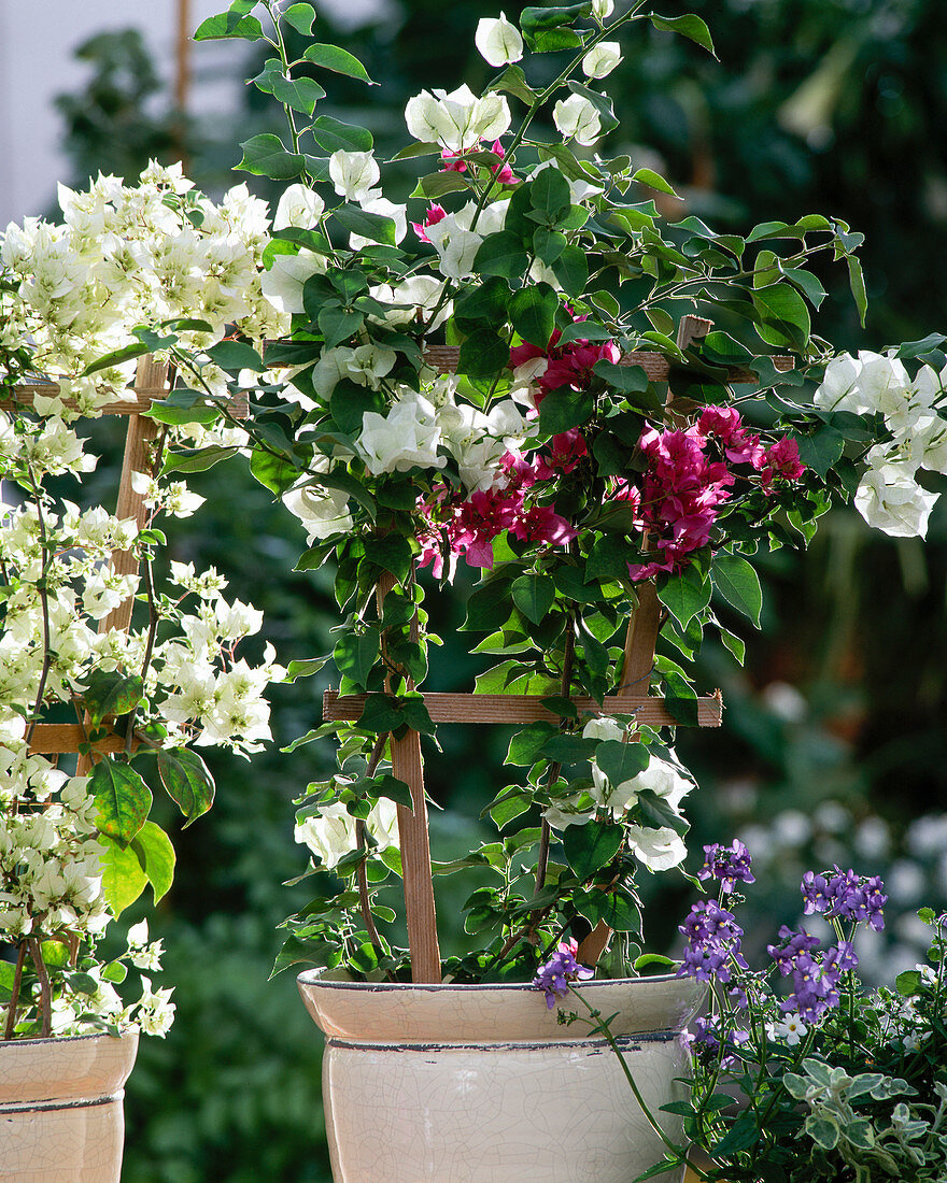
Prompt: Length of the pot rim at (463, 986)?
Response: 0.27m.

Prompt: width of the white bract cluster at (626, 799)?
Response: 0.09m.

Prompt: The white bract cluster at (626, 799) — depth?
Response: 1.25m.

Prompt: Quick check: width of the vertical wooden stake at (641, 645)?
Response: 0.02m.

